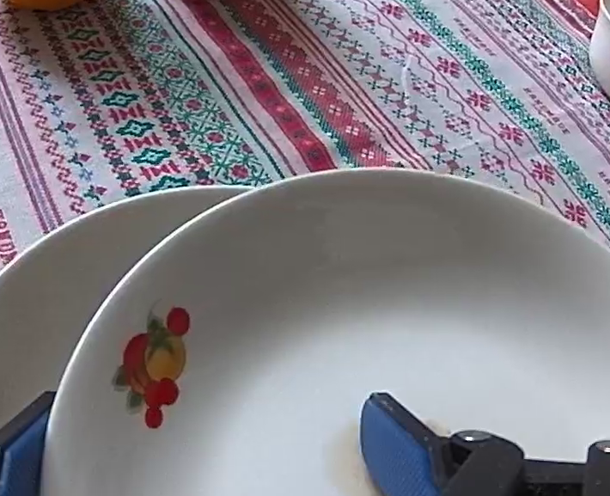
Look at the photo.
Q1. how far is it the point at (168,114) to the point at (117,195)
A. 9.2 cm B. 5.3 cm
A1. B

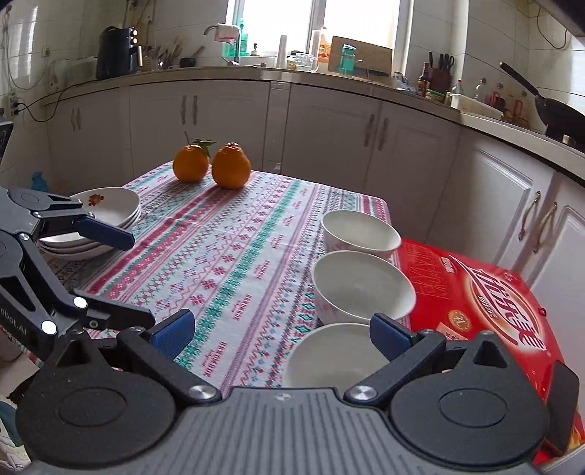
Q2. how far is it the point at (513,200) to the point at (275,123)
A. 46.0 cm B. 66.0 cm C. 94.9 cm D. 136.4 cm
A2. C

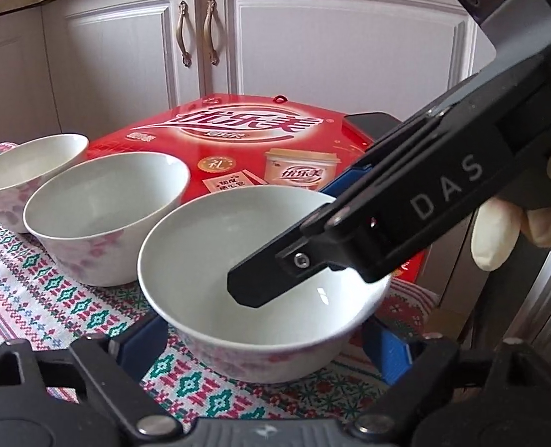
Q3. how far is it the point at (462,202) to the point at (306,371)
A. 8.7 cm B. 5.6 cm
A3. A

